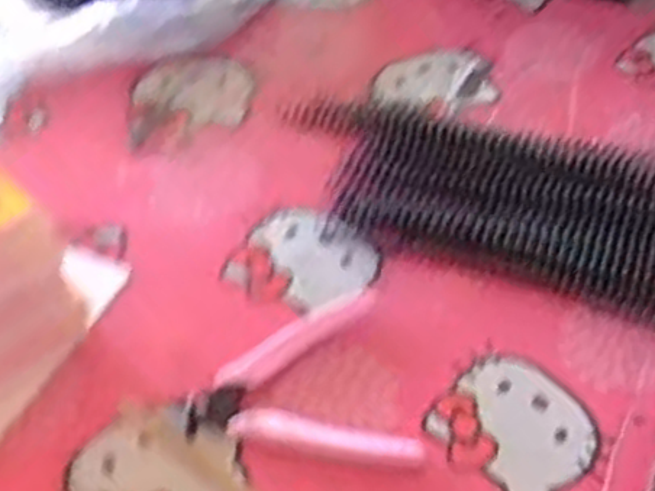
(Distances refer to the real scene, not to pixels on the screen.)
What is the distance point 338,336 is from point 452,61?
0.24 metres

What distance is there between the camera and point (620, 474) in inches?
18.13

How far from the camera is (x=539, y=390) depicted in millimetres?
498

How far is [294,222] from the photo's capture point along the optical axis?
0.58 m

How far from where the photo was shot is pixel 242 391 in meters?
0.50

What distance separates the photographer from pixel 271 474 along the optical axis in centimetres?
47.1

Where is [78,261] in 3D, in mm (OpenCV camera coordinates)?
(-133, 9, 553)

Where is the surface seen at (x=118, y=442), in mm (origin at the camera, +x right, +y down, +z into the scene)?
(-99, 95, 487)

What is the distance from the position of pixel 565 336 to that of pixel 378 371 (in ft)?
0.33

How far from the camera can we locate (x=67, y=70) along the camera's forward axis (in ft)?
2.13

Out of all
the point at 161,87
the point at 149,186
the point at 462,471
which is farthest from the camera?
the point at 161,87

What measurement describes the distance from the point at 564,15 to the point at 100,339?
1.344ft

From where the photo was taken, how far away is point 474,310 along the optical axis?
0.53 meters

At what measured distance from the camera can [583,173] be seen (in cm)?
57.5

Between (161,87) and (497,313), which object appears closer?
(497,313)

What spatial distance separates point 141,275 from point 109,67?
6.67 inches

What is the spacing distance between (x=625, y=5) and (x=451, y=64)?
0.521 feet

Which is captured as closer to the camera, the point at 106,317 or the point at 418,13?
the point at 106,317

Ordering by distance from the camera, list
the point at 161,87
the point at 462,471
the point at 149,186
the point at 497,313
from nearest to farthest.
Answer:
the point at 462,471, the point at 497,313, the point at 149,186, the point at 161,87

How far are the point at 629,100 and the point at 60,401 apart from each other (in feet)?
1.29

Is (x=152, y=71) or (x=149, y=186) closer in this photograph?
(x=149, y=186)

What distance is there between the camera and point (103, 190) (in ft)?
1.97

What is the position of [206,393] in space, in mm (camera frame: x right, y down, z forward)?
(-59, 73, 498)
